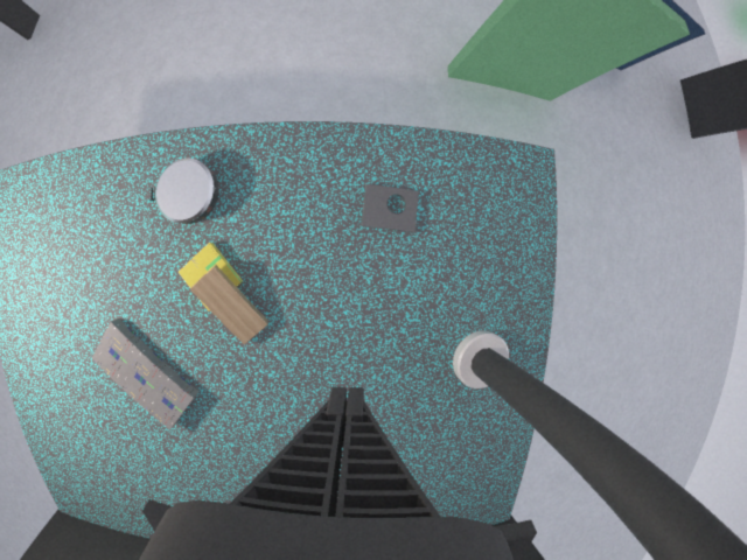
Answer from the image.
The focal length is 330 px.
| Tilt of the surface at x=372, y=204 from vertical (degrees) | 90 |
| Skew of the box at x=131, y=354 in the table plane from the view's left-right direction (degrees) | 42 |
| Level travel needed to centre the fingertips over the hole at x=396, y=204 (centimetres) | 15.4 |
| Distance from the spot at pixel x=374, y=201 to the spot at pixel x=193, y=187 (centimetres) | 23.7 |
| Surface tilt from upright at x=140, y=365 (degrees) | 90 |
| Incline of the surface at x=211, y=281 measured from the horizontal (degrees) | 12 |
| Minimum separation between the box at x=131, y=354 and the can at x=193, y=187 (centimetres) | 17.7 |
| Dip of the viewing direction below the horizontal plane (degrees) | 78 |
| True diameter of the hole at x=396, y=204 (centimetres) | 2.7 |
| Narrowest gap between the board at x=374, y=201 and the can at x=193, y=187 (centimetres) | 19.5 |
